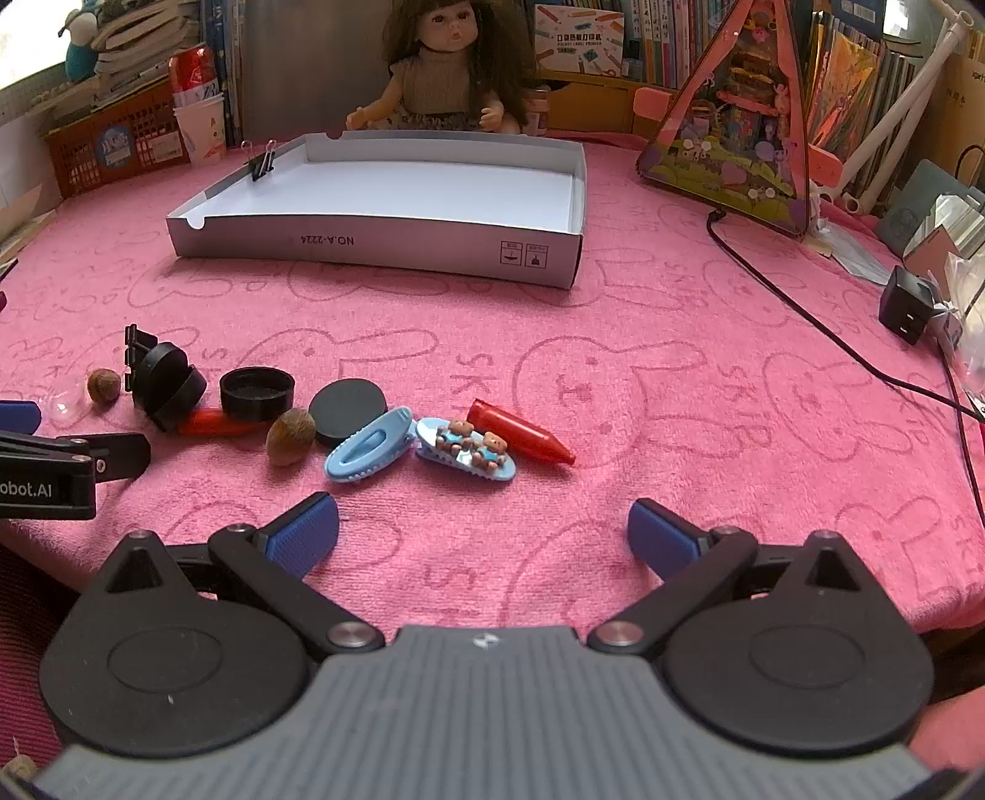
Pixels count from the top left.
toward the red crayon, the camera-relative depth direction for the doll: closer
If the robot picked up the pink toy house, it would carry it to the red crayon by moving it to the left in the frame.
Vertical direction in the photo, the plain blue hair clip at (370, 453) to the doll: up.
Taking the red crayon as reference, the black disc appears on the left side in the photo.
the depth move for the red crayon to reach the pink toy house, relative to the camera, is farther
Pushing the pink toy house to the bear hair clip at (466, 448) moves it, in depth from the camera, closer
compared to the plain blue hair clip at (370, 453), the red crayon is more to the right in this shot.
Pushing the pink toy house to the black disc moves it, in depth from the camera, closer
